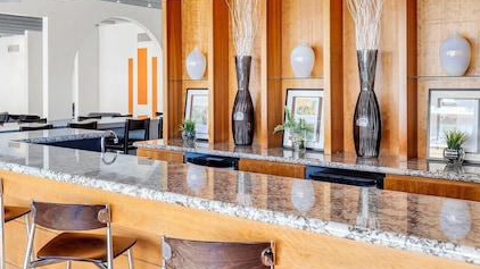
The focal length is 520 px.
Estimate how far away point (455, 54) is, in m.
3.537
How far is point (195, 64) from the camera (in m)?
4.992
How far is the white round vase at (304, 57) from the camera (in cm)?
429.7
